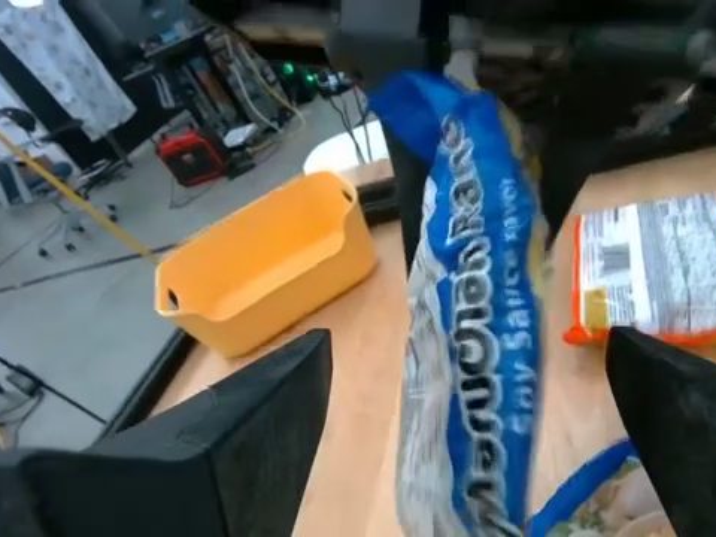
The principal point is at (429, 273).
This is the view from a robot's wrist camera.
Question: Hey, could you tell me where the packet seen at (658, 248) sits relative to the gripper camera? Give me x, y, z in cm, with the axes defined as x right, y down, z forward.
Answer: 15.2, -1.6, 31.8

